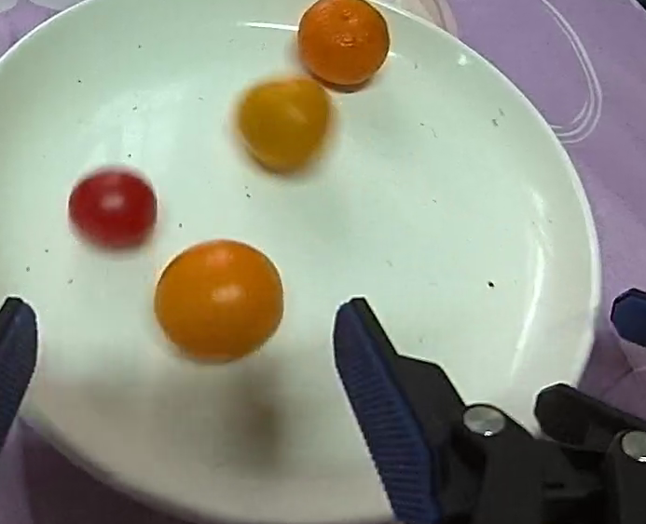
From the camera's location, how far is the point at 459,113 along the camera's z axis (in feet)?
0.896

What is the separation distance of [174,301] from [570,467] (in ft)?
0.373

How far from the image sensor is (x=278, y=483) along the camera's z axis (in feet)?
0.527

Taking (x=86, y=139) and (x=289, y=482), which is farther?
(x=86, y=139)

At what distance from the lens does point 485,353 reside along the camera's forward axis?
0.212 metres

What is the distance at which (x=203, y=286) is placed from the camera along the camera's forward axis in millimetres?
160

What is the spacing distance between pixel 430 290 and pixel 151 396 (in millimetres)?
112

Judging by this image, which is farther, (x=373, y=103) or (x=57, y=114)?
(x=373, y=103)

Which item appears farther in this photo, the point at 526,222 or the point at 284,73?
the point at 284,73

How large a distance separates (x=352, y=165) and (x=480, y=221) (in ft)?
0.204

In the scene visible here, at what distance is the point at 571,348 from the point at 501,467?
13.1 centimetres

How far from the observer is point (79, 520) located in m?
0.150

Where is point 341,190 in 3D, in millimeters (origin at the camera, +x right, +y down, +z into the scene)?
(8, -30, 238)

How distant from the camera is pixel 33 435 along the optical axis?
0.515 feet

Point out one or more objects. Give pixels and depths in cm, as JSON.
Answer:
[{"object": "orange tomato", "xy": [217, 300], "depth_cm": 15.8}]

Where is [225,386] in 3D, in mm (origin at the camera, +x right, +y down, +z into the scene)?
(-30, 41, 182)

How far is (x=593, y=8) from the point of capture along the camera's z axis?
0.374 m

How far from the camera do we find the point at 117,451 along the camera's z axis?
0.142 m
